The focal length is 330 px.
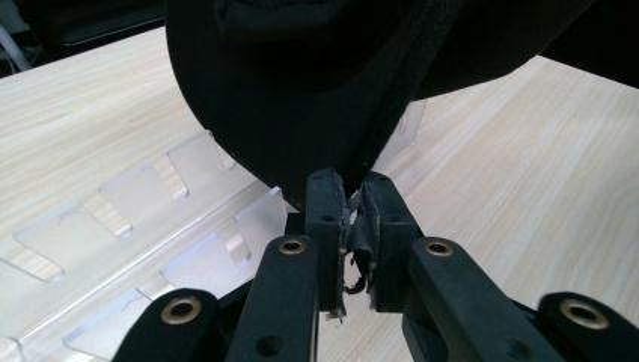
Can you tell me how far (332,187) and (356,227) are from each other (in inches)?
0.53

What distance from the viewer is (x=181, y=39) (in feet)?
0.610

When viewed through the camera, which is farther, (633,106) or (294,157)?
(633,106)

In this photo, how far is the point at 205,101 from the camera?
0.641 feet

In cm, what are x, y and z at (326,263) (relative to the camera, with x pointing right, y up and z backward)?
(0.2, -2.0, -8.1)

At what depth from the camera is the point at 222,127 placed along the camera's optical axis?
7.72 inches

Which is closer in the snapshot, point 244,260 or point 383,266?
point 383,266

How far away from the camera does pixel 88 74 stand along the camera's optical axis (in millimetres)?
384

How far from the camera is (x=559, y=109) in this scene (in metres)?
0.338

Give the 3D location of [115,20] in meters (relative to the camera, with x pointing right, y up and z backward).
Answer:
(-0.600, 0.474, -0.958)

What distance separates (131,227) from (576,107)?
0.425 metres

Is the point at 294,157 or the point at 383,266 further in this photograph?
the point at 294,157

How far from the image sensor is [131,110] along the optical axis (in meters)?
0.339

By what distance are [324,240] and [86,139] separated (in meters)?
0.322

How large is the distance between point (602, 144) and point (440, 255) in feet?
1.107

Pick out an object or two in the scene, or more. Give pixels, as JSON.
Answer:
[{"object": "clear plastic slotted rack", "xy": [143, 225]}]

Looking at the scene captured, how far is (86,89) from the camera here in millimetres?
363

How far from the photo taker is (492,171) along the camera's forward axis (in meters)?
0.279
